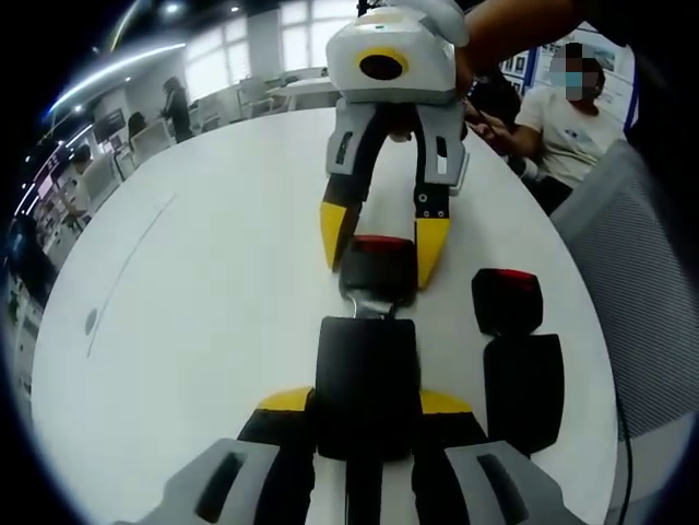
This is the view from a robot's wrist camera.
Pixel x=450, y=305 further away than pixel x=286, y=362?
[A] No
[B] Yes

B

So how far away from us is pixel x=433, y=90 in this picture?
[A] 0.162 meters
[B] 0.103 meters

B

Of pixel x=466, y=321 and pixel x=412, y=200, which is a longer way from the camera?
[A] pixel x=466, y=321
[B] pixel x=412, y=200

B

Say which is nearer to the lens: pixel x=459, y=170 or pixel x=271, y=322.
[A] pixel x=459, y=170
[B] pixel x=271, y=322

A

How far off is pixel x=450, y=305 from pixel x=271, y=322?
[A] 0.126 meters
[B] 0.078 meters

A

